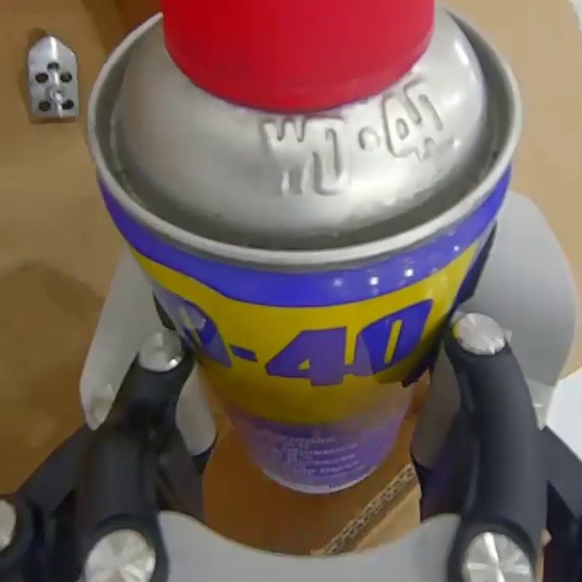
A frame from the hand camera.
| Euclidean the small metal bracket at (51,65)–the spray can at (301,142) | 25.7 centimetres |
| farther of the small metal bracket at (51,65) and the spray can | The small metal bracket |
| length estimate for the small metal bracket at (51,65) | 4.4 centimetres |
